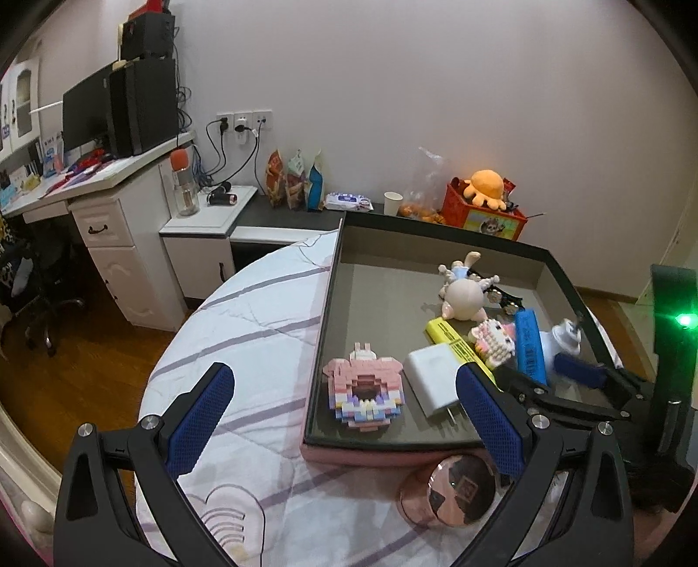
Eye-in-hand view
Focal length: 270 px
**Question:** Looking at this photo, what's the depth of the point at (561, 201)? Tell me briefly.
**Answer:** 104.0 cm or so.

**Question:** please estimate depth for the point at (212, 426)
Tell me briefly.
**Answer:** 8.3 cm, roughly.

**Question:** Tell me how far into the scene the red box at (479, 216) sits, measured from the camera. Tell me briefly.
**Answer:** 92.6 cm or so.

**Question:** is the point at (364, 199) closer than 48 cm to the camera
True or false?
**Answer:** False.

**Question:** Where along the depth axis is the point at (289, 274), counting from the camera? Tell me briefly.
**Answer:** Approximately 28.5 cm.

